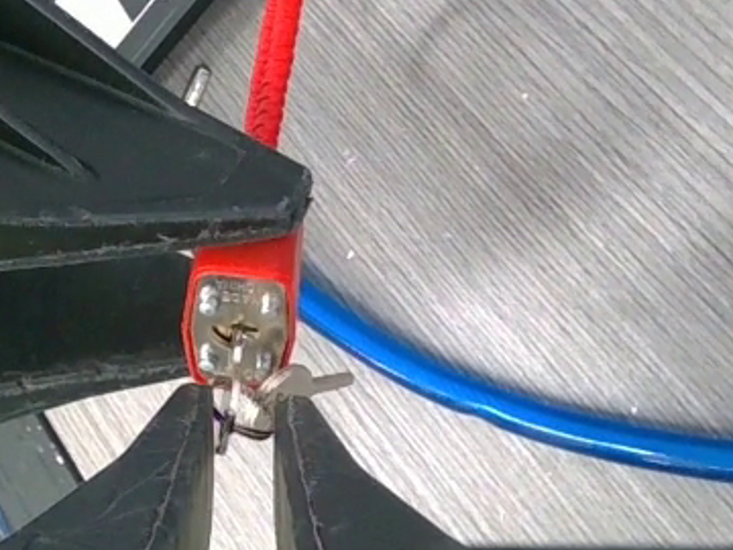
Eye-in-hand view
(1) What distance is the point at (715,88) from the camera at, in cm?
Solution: Approx. 25.2 cm.
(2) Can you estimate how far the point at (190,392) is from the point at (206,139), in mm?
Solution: Approx. 45 mm.
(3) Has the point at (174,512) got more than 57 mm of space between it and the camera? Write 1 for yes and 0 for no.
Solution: 1
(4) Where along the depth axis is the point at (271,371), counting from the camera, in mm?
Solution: Approx. 152 mm.
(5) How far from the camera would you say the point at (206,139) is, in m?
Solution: Approx. 0.151 m.
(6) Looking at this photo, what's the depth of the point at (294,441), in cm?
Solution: Approx. 11.3 cm.
